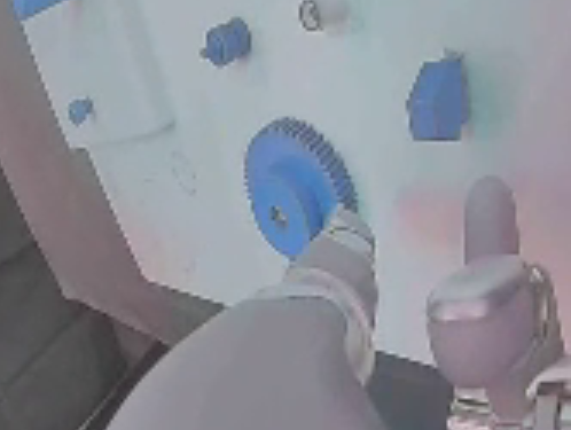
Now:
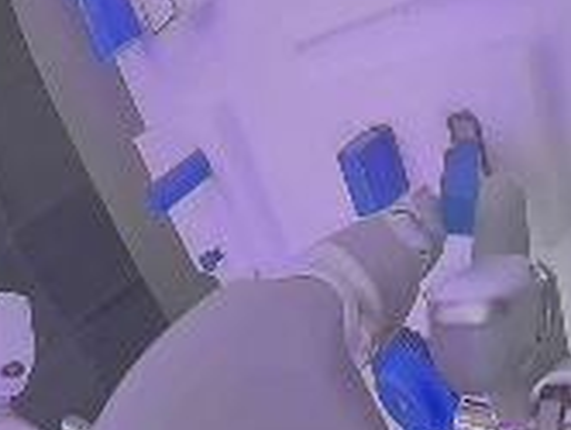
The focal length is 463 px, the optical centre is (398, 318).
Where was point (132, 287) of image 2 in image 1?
[22, 252]
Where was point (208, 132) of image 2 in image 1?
out of view
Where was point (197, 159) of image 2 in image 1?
out of view
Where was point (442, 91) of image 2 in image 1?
out of view
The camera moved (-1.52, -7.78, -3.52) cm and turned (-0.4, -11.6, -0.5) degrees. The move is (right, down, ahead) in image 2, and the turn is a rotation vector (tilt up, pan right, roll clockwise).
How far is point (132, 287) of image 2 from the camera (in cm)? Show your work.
Match in image 1: (22, 252)
Lens distortion: too large to triangulate
Estimated depth ≈ 111.4 cm
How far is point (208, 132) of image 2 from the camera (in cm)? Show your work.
Match in image 1: out of view, so can't triangulate
Estimated depth ≈ 23.8 cm
